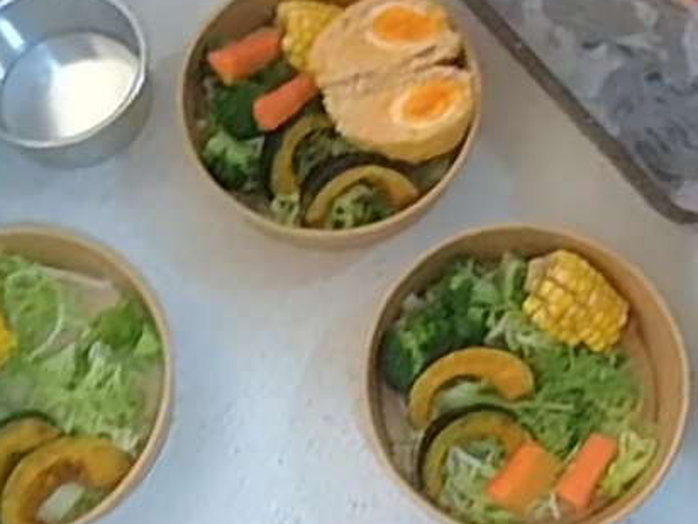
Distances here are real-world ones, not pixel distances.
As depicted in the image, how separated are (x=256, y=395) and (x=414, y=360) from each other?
4.01 inches

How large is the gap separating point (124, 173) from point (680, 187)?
0.345 m

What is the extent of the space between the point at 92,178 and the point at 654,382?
0.362 metres

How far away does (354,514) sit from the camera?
0.578 meters

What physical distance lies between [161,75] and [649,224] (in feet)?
1.067

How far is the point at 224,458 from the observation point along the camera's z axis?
1.944ft

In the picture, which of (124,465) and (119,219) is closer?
(124,465)

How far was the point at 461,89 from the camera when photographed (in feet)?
1.963

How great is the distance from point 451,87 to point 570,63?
10.5cm

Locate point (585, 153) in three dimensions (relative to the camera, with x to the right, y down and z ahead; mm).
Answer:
(148, -68, 647)

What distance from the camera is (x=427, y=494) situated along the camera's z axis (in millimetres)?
557

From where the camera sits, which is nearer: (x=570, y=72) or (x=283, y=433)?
(x=283, y=433)

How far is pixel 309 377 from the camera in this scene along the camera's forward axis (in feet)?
2.013

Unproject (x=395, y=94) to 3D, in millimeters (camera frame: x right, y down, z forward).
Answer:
(27, -97, 608)

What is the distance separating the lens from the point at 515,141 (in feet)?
2.148

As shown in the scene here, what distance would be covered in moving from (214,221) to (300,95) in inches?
4.11

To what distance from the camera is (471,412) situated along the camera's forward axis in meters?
0.561

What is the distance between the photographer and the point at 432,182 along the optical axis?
616 millimetres

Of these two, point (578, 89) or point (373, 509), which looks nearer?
point (373, 509)

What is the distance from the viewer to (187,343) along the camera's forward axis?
621 mm

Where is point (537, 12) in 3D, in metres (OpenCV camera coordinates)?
(0.123, -0.162, 0.675)
